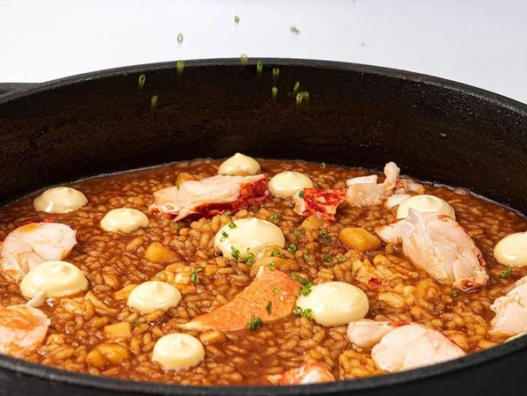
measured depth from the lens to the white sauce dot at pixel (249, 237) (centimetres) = 84.7
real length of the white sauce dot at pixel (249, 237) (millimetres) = 34
